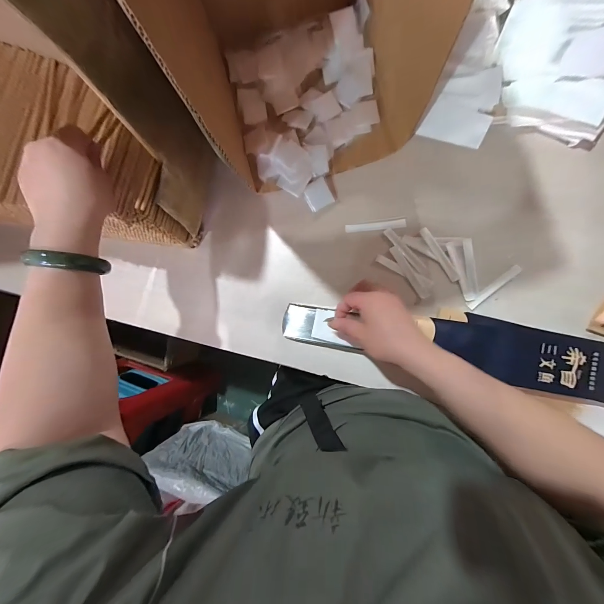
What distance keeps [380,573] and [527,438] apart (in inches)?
7.15

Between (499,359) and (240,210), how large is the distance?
17.42 inches

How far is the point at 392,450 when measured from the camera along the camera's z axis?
0.927 feet

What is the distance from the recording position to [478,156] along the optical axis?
41.5cm

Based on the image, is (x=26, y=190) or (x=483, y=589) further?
(x=26, y=190)

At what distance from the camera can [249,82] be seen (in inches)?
17.99

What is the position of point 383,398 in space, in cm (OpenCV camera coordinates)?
(11.4, 13.5, 38.3)

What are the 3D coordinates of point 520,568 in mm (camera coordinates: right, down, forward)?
(136, 167, 172)

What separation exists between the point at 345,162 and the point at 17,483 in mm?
512

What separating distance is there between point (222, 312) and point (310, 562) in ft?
1.104

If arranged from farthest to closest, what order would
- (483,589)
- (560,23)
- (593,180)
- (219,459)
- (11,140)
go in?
(219,459) → (11,140) → (593,180) → (560,23) → (483,589)

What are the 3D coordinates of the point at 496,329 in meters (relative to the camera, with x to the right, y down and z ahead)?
(0.268, 0.038, 0.378)

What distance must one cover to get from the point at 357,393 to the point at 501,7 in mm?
585

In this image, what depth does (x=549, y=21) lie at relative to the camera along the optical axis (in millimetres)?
357

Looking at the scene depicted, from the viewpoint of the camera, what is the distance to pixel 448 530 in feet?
0.642

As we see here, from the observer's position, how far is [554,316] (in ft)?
1.242

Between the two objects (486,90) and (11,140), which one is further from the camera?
(11,140)

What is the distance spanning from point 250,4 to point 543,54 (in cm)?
43.0

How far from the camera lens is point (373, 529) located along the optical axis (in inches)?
7.84

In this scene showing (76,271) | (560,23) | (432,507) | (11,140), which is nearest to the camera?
(432,507)

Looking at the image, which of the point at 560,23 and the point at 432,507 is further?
the point at 560,23

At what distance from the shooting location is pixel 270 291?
17.52 inches

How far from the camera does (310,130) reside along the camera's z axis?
1.456 feet
